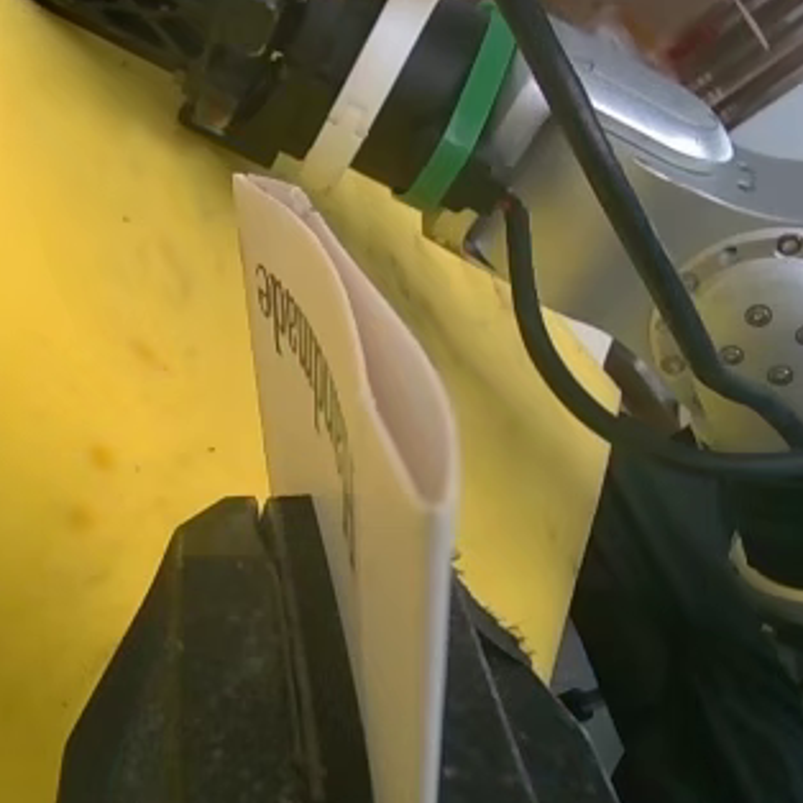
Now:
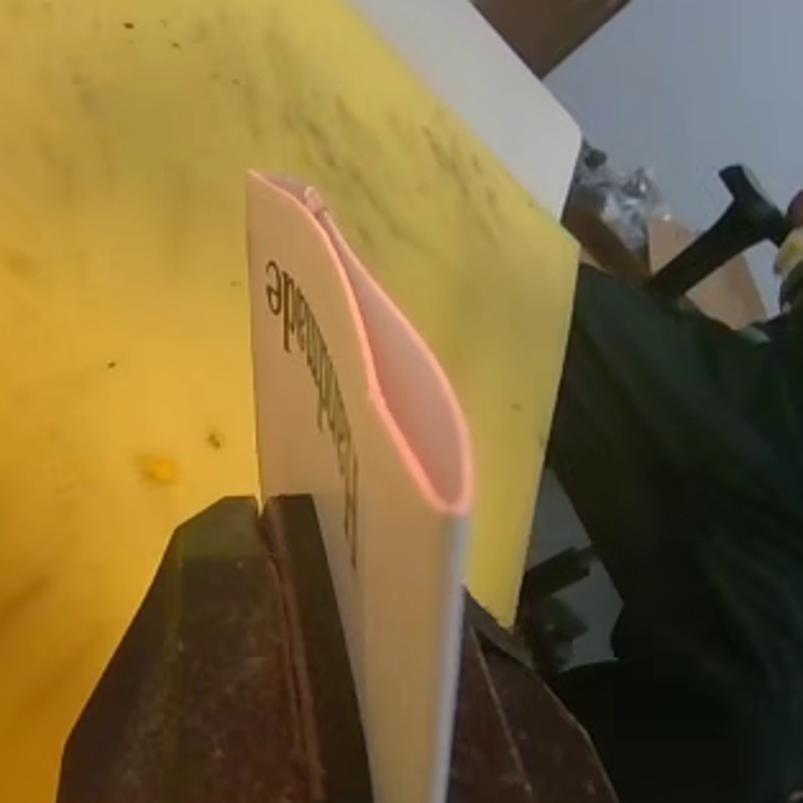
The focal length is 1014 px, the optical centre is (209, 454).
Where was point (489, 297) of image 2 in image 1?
[535, 432]
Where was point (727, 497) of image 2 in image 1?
[738, 656]
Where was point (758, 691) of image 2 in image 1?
out of view
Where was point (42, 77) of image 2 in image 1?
[171, 192]
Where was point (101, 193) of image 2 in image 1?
[211, 298]
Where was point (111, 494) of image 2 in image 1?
hidden
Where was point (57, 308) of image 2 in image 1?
[170, 394]
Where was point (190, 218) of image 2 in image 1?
hidden
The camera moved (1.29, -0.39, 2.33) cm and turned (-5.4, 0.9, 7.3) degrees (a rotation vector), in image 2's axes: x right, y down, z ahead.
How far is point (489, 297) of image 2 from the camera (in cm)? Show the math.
In image 1: (535, 432)
Lens distortion: small
With the camera's turn undone = (535, 432) rotated by (5.4, -0.9, -7.3) degrees = (509, 296)
Parallax in x = 509 - 489 = 20 px
Pixels from centre = 509 - 209 = 300 px
Depth = (focal length × move right - pixels from centre × move ahead) / parallax = (1014 × 1.29 - 300 × 2.33) / 20 = (1308.06 - 699) / 20 = 609.06 / 20 = 30.5 cm
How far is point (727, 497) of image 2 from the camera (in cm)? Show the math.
In image 1: (738, 656)
Lens distortion: small
With the camera's turn undone = (738, 656) rotated by (5.4, -0.9, -7.3) degrees = (727, 491)
Parallax in y = 491 - 497 = -6 px, too small to triangulate
Depth ≈ 96.5 cm
